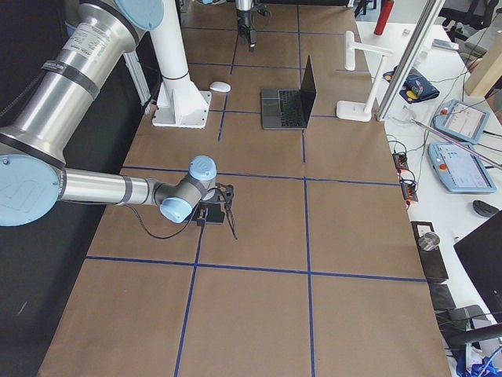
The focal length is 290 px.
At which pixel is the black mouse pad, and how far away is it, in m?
(206, 213), 0.993 m
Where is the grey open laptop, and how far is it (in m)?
(286, 109), 1.474 m
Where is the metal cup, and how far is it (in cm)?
(428, 241), 108.1 cm
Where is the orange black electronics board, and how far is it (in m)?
(408, 188), 1.290 m
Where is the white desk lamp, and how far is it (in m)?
(349, 110), 1.454 m
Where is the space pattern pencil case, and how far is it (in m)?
(416, 86), 1.727 m
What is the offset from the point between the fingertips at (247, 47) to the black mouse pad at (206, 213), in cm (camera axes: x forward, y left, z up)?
-37.8, 13.6, -74.5
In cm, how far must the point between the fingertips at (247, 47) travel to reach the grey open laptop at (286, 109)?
34.8
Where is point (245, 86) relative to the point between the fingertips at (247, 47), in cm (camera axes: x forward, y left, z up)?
23.0, 1.6, -10.4
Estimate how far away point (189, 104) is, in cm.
141.2
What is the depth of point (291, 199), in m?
1.181
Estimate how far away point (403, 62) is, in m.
1.200
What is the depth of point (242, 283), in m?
0.985
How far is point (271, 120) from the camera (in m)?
1.426
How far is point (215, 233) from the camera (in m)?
1.091
